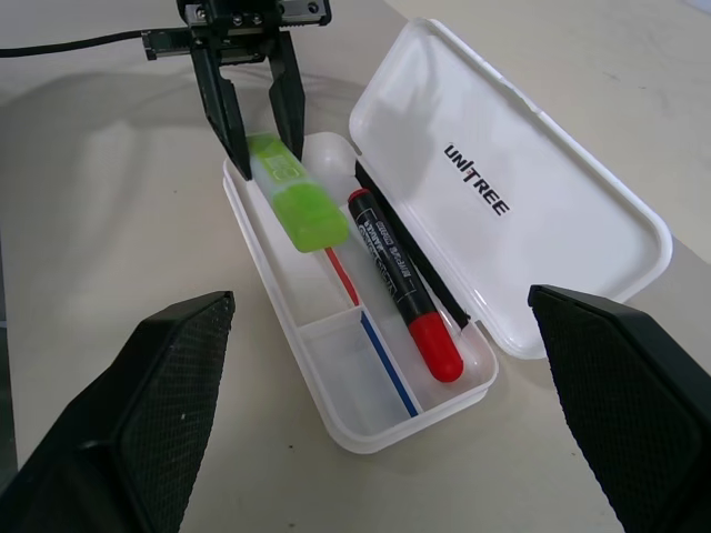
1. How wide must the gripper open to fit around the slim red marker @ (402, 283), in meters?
The span of the slim red marker @ (402, 283) from edge to edge is 0.017 meters.
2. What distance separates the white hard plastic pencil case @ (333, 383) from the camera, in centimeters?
From the viewpoint of this photo, the white hard plastic pencil case @ (333, 383) is 21.5 centimeters away.
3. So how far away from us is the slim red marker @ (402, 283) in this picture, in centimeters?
The z-distance from the camera to the slim red marker @ (402, 283) is 23.2 centimeters.
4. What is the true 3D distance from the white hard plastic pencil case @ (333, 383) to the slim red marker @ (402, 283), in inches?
Measured in 3D, the distance from the white hard plastic pencil case @ (333, 383) to the slim red marker @ (402, 283) is 2.5 inches.
